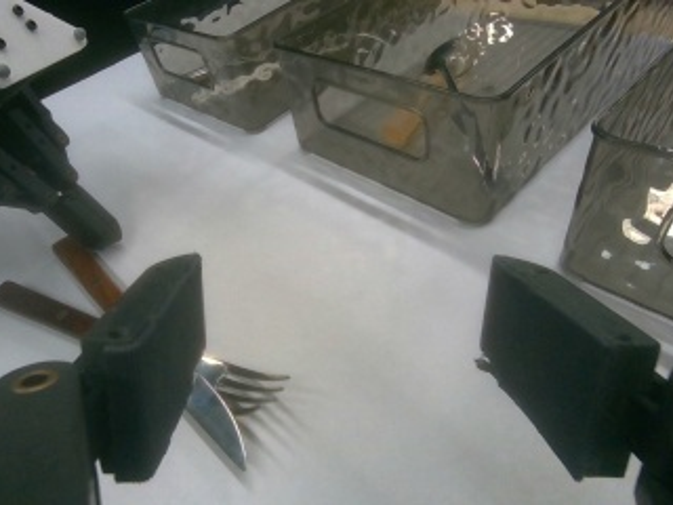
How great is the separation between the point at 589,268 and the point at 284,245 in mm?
153

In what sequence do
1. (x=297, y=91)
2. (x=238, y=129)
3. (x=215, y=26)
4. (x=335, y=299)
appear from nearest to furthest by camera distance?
1. (x=335, y=299)
2. (x=297, y=91)
3. (x=238, y=129)
4. (x=215, y=26)

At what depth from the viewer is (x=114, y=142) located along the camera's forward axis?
1.250ft

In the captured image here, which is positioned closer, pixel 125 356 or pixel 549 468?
pixel 125 356

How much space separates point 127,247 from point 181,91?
175mm

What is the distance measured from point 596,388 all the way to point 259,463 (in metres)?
0.144

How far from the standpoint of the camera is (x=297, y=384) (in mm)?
203

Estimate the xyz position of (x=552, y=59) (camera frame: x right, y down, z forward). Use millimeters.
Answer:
(99, -89, 218)

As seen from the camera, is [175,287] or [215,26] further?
[215,26]

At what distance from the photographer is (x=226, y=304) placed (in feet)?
0.788

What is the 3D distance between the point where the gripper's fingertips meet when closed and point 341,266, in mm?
136

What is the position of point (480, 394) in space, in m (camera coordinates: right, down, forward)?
(0.058, 0.058, 0.190)

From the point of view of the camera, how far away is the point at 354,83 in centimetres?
24.7

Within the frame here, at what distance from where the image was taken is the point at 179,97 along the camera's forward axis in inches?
15.80

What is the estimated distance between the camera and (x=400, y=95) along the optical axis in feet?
0.748

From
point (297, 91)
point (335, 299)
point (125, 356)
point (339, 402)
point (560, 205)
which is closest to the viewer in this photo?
point (125, 356)

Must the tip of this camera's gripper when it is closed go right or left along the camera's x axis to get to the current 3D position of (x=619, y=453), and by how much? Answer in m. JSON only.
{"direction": "right", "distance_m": 0.044}

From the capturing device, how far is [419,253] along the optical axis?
0.813ft

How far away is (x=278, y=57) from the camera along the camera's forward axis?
0.281 meters

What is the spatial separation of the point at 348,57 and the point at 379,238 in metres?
0.152

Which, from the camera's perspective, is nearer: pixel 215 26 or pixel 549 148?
pixel 549 148

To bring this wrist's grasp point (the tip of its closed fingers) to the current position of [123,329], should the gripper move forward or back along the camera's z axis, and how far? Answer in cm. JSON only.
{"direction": "back", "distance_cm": 4.6}

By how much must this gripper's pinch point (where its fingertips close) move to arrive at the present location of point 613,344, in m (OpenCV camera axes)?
(0.040, 0.007, -0.042)

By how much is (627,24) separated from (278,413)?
285 millimetres

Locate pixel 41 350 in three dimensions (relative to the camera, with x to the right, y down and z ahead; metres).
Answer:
(-0.160, 0.053, 0.235)

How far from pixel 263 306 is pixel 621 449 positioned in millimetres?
181

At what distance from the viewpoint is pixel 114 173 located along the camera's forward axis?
346 mm
